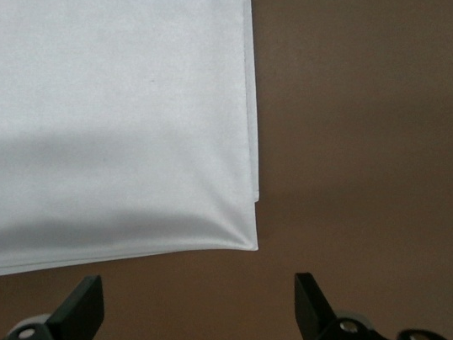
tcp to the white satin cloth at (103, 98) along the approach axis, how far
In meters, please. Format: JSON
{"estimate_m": 0.116}
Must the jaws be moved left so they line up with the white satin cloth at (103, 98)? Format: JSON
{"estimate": true}
